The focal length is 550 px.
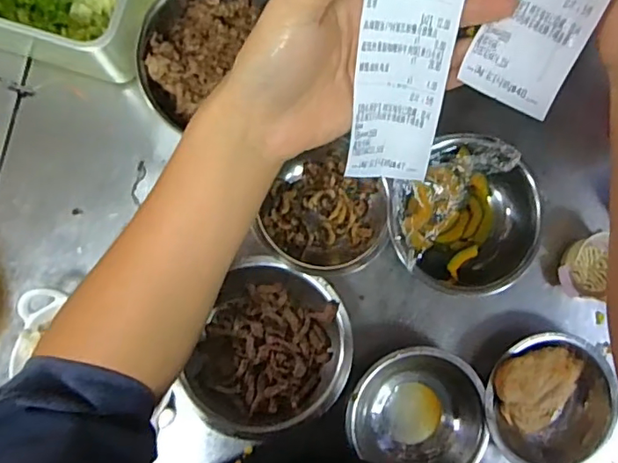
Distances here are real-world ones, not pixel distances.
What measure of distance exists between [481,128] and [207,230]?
1.594ft

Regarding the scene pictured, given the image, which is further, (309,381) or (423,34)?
(309,381)

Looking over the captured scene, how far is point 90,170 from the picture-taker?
0.688 meters

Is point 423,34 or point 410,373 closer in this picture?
point 423,34

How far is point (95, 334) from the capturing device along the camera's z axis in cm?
35.2

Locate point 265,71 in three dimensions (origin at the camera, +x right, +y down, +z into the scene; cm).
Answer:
(-2.1, -8.2, 29.2)

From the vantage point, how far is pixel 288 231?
0.657 metres

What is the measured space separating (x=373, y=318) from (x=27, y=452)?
1.438 feet

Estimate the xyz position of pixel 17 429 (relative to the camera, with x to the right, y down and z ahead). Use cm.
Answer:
(-15.9, 11.0, 32.4)

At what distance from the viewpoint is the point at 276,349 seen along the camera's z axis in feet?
2.140

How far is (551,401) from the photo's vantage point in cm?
63.7

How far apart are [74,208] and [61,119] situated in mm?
104

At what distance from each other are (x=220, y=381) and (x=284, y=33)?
1.516 feet

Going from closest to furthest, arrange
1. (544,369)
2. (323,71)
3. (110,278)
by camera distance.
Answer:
1. (323,71)
2. (110,278)
3. (544,369)

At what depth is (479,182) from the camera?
0.686 meters

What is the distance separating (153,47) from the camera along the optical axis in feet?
1.956

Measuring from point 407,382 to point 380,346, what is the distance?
5.6 centimetres

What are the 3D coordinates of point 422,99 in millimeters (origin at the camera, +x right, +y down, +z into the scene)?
(69, -79, 331)

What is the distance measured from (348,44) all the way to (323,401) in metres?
0.421

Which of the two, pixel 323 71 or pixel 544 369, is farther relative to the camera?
pixel 544 369

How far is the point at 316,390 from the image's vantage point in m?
0.634

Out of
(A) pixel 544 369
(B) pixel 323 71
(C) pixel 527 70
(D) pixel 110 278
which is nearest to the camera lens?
(C) pixel 527 70

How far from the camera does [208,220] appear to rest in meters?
0.342
